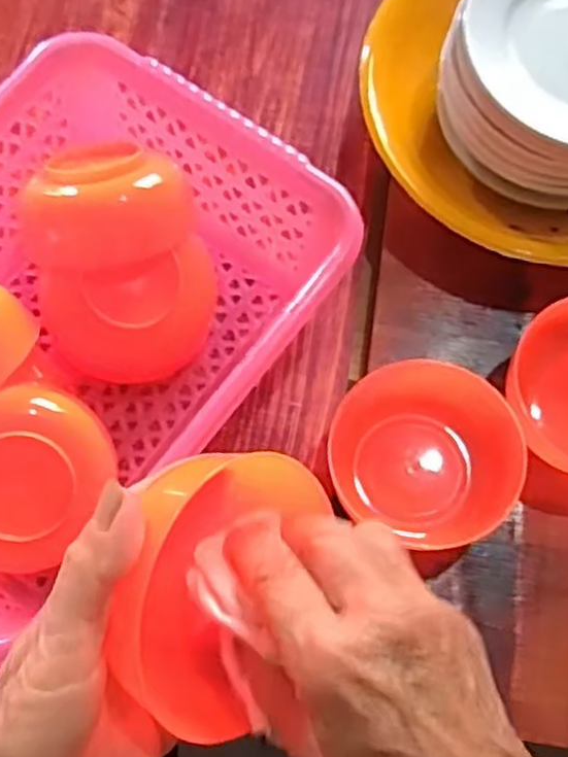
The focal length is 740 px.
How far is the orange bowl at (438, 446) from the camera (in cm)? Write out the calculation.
Edge pixels: (327, 457), (526, 457)
Real size ≈ 11.2 cm
Apparent size = 526 - 327 = 199 px
Distance = focal length * real size / apparent size = 740 * 11.2 / 199 = 41.6 cm
